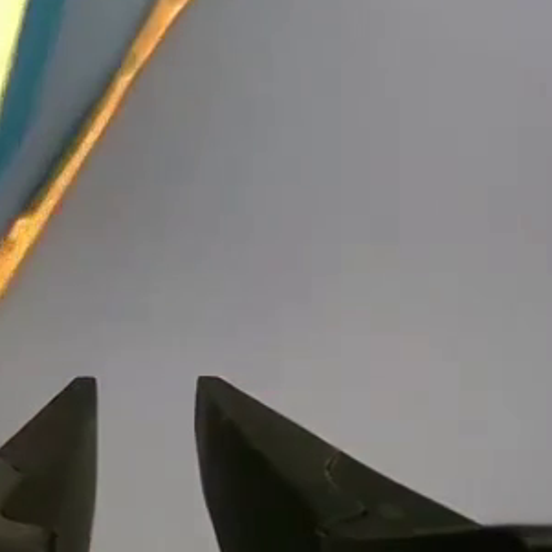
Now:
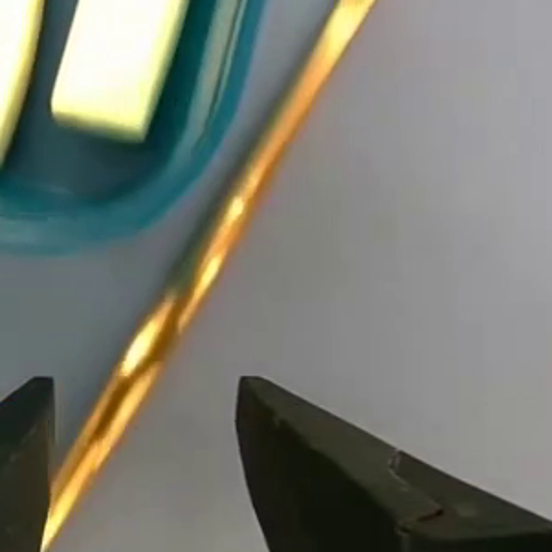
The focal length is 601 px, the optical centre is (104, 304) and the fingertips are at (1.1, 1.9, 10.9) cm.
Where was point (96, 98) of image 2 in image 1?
out of view
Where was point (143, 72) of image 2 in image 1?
out of view
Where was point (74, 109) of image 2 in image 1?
out of view
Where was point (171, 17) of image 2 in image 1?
[16, 23]
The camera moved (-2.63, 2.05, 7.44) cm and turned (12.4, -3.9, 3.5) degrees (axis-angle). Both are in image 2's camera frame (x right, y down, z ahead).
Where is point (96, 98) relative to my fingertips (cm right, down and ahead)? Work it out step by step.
Same point in image 1: out of view, so can't triangulate
Estimated depth: about 11.0 cm
Right of the camera = (x - centre x) * depth / focal length = (96 - 104) * 11.0 / 601 = -0.1 cm
Down from the camera = (y - centre y) * depth / focal length = (98 - 304) * 11.0 / 601 = -3.8 cm
Offset = (right, down, depth) - fingertips = (-0.1, -3.8, 11.0) - (1.1, 1.9, 10.9) = (-1.2, -5.7, 0.1) cm
Between the fingers? no
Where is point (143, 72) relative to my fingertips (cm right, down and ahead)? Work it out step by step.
Same point in image 1: out of view, so can't triangulate
Estimated depth: about 10.9 cm
Right of the camera = (x - centre x) * depth / focal length = (143 - 104) * 10.9 / 601 = 0.7 cm
Down from the camera = (y - centre y) * depth / focal length = (72 - 304) * 10.9 / 601 = -4.2 cm
Offset = (right, down, depth) - fingertips = (0.7, -4.2, 10.9) - (1.1, 1.9, 10.9) = (-0.4, -6.1, 0.0) cm
Between the fingers? no
